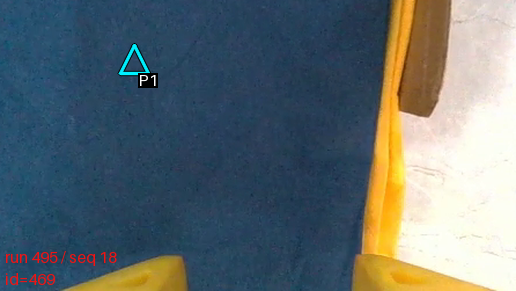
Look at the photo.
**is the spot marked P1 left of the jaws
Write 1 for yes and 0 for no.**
1

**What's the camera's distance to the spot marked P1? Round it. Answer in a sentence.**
Seen from the camera, the spot marked P1 lies at a depth of 4 inches.

